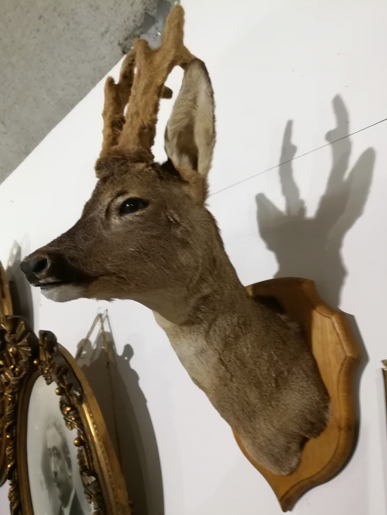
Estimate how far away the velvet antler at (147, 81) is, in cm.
45.8
